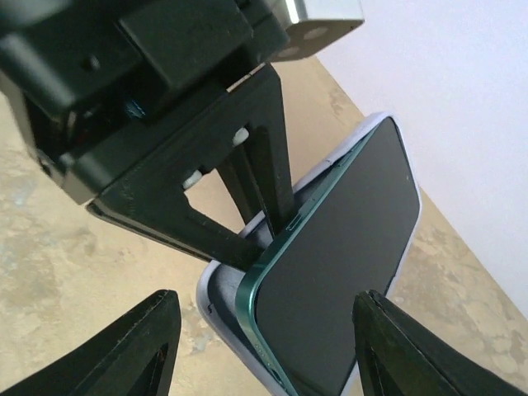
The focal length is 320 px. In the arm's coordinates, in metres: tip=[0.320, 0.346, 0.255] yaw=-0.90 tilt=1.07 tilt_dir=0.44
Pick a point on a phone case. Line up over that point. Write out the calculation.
Phone case: pixel (220, 280)
Going straight down, the gripper lands at: (264, 309)
Gap right in the picture ≈ -0.011 m
Gap up in the picture ≈ 0.012 m
Picture right, in the arm's axes = (cos(yaw), sin(yaw)) = (cos(-0.90), sin(-0.90)) = (0.622, -0.783)
Picture up, in the arm's axes = (-sin(yaw), cos(yaw)) = (0.783, 0.622)
Move = gap right × picture right + gap up × picture up = -0.011 × (0.622, -0.783) + 0.012 × (0.783, 0.622) = (0.003, 0.016) m
Target = tip + move = (0.320, 0.346) + (0.003, 0.016) = (0.323, 0.362) m
Distance to move = √(0.003² + 0.016²) = 0.016 m
Lined up already (within 0.02 m)? 0.016 < 0.02, so yes
